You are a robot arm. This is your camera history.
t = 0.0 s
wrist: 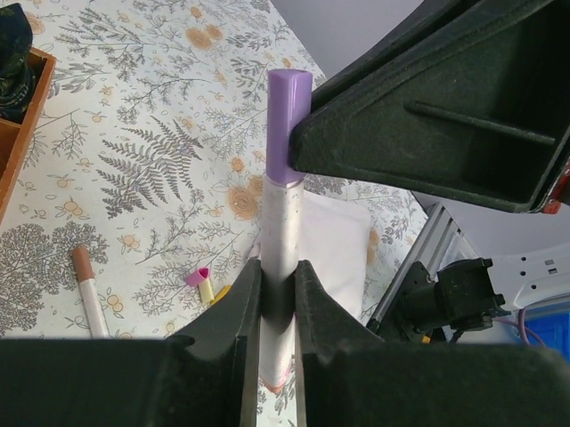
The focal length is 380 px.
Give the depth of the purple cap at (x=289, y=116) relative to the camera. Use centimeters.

10.3 cm

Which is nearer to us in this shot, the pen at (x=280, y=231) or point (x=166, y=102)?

the pen at (x=280, y=231)

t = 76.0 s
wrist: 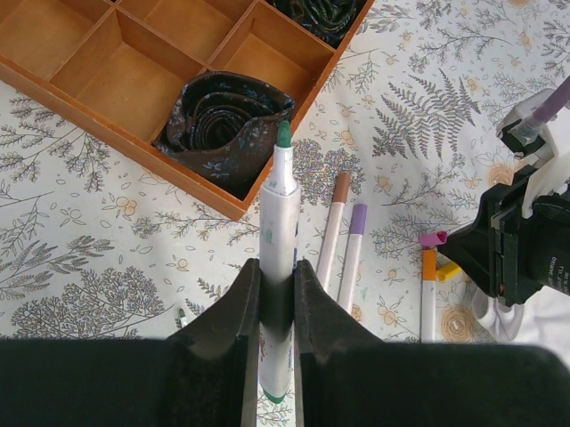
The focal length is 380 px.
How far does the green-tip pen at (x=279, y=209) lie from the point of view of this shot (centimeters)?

11.2 cm

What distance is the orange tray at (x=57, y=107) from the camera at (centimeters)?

30.0 cm

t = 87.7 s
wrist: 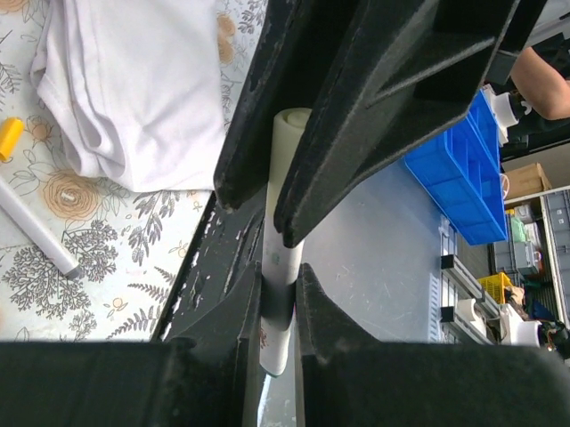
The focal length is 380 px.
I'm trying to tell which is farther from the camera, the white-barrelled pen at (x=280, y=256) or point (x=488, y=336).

point (x=488, y=336)

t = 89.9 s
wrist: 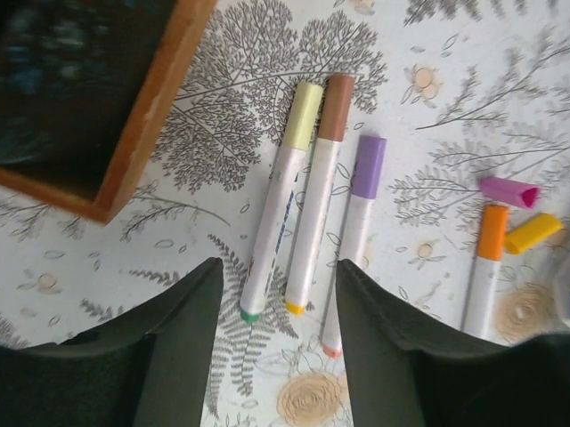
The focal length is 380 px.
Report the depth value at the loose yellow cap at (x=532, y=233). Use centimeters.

22.0 cm

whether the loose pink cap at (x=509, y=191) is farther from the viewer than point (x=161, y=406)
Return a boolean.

true

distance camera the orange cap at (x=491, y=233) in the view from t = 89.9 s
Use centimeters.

21.6 cm

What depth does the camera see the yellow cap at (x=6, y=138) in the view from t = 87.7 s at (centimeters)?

26.4 cm

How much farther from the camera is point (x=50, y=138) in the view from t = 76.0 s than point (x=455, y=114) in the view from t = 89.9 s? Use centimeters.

11.3 cm

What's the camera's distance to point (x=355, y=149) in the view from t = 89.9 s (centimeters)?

19.6 cm

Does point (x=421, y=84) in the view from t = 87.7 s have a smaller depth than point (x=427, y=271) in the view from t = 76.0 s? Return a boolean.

true

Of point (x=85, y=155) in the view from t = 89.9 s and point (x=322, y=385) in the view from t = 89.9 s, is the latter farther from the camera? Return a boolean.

true

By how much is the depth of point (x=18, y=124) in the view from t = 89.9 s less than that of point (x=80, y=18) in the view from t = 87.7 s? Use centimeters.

20.2 cm

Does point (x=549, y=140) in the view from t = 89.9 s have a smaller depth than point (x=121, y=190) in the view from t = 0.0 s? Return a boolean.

true

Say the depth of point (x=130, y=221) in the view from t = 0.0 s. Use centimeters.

38.2 cm

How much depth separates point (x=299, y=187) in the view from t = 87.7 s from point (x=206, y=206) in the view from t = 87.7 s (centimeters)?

30.5 cm

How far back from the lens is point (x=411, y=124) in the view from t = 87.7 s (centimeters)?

11.3 cm

